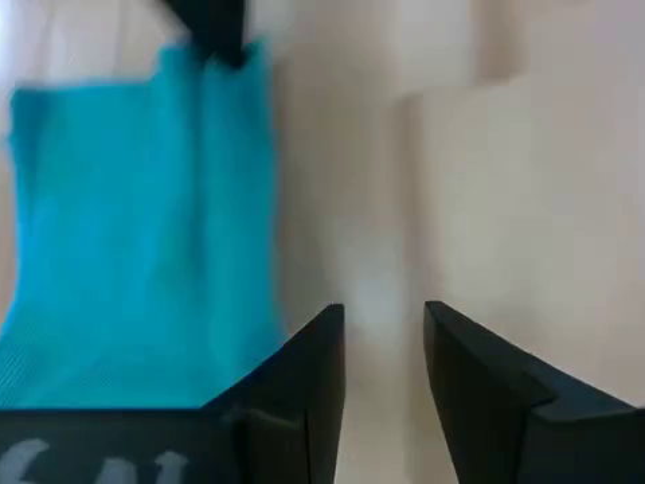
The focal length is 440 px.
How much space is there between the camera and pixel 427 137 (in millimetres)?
157

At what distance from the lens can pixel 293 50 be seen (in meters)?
0.183

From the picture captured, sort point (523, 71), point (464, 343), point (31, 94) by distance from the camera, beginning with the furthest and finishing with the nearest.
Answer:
point (31, 94), point (523, 71), point (464, 343)

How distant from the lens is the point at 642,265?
12.7 cm

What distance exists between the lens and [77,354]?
179 mm

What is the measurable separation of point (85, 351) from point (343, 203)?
0.395 ft

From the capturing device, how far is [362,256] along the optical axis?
0.157 m

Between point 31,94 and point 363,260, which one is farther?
point 31,94

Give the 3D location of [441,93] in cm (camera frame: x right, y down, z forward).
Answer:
(4.4, -5.4, 15.8)

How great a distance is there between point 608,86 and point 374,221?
0.089 m

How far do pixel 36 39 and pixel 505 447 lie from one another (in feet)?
0.943

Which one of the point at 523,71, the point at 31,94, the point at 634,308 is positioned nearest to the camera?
the point at 634,308

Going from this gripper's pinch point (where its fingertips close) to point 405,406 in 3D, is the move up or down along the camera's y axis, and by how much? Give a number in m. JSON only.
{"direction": "down", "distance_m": 0.035}

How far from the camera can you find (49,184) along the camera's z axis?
7.85 inches

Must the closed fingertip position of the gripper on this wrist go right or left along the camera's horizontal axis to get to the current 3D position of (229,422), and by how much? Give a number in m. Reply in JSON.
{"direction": "left", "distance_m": 0.022}

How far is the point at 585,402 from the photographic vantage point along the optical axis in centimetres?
5.6

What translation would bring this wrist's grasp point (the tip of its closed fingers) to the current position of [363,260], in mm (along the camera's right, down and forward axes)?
(0, -14, 48)

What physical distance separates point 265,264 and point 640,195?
128 millimetres

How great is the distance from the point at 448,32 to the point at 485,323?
107 mm

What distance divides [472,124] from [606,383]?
0.094 m

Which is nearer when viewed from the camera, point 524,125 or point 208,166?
point 524,125

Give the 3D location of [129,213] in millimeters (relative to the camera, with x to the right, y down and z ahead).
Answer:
(-81, -12, 187)

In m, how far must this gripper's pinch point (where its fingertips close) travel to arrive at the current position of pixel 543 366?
0.045

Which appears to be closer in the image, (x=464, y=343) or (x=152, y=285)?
(x=464, y=343)

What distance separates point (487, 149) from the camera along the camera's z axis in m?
0.149

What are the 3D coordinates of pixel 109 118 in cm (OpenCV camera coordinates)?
(-9.6, -5.6, 20.1)

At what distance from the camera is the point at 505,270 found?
140 mm
